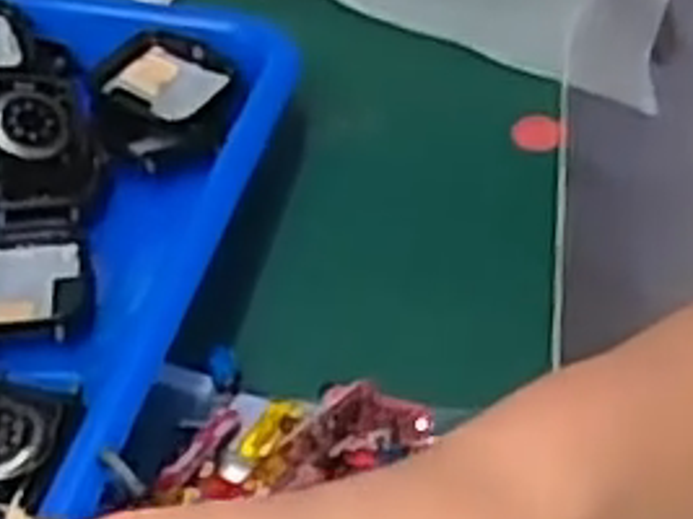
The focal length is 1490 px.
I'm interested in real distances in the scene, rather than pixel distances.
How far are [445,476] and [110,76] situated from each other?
25.2cm

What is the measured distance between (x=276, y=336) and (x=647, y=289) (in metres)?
0.405

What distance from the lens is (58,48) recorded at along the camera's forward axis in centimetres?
49.3

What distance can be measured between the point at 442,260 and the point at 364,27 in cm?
8.8

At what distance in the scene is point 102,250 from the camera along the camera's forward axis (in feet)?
1.446

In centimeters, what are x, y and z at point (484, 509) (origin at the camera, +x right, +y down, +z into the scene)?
(2.4, 4.3, 25.8)

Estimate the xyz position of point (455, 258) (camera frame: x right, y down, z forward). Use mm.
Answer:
(35, 0, 476)

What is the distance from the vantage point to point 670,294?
2.727ft

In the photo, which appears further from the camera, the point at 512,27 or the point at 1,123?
the point at 512,27

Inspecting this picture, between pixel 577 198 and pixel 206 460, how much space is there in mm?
474

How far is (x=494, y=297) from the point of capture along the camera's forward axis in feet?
1.565

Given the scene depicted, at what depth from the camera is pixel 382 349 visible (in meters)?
0.477

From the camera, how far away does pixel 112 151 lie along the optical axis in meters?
0.465

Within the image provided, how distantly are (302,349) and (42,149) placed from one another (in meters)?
0.101

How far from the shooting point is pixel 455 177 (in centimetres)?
48.0

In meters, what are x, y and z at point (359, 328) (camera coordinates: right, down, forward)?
(0.004, 0.022, 0.477)

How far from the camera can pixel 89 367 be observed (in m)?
0.410

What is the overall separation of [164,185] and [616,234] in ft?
1.382

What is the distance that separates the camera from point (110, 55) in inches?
19.29
